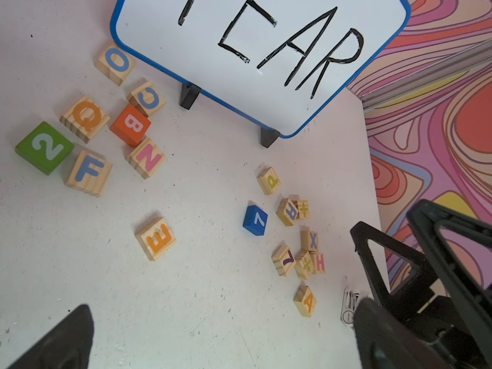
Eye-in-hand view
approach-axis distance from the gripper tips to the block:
7.7 inches
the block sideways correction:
right by 5.4 inches
